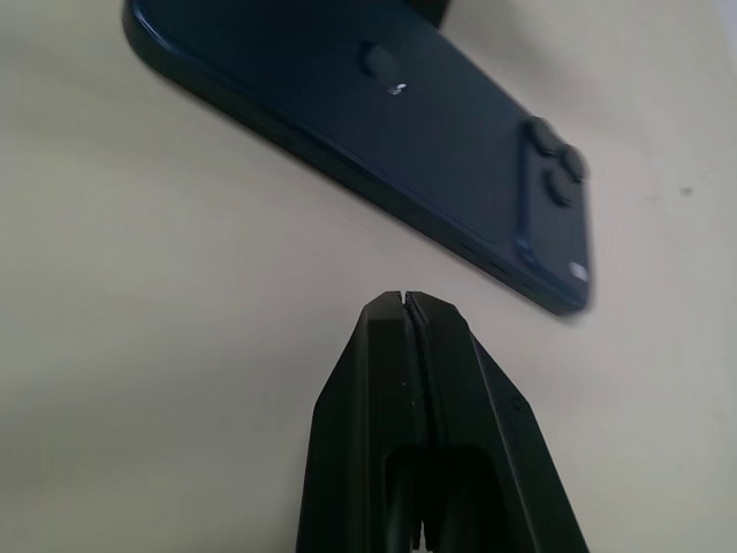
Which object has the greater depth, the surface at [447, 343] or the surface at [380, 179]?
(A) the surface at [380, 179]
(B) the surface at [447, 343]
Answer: (A) the surface at [380, 179]
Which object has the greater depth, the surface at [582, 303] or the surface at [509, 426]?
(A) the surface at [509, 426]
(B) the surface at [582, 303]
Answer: (B) the surface at [582, 303]
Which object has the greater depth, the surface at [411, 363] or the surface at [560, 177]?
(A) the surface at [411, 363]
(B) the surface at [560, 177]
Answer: (B) the surface at [560, 177]
